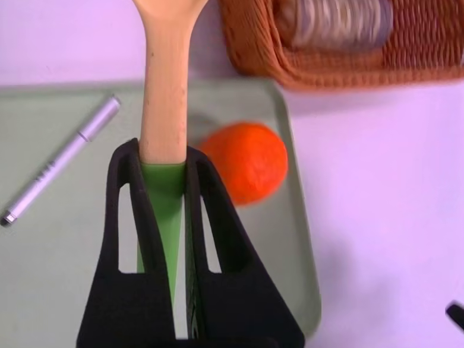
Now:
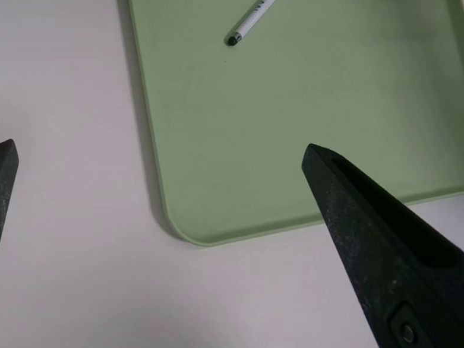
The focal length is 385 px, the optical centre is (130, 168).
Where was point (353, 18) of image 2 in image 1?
hidden
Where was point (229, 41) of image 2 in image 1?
[1, 220]
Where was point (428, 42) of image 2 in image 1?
hidden
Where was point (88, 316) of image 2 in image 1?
out of view
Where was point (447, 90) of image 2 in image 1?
[270, 234]
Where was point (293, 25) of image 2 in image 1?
[90, 188]
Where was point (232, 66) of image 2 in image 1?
[5, 253]
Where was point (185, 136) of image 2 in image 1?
out of view
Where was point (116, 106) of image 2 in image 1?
out of view
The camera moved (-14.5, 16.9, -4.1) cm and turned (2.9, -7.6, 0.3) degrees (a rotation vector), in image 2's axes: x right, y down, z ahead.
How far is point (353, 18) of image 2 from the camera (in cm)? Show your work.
In image 1: hidden, so can't triangulate
Depth ≈ 38.4 cm
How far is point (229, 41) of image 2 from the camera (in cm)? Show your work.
In image 1: (1, 220)
Lens distortion: small
Without the rotation = (1, 220) rotated by (-2.9, 7.6, -0.3) degrees = (55, 238)
Parallax in y = 238 - 41 = 197 px
Pixels from centre = 238 - 168 = 70 px
Depth = (focal length * move down - pixels from centre * move ahead) / parallax = (385 * 16.9 - 70 * (-4.1)) / 197 = (6506.5 - (-287)) / 197 = 6793.5 / 197 = 34.5 cm
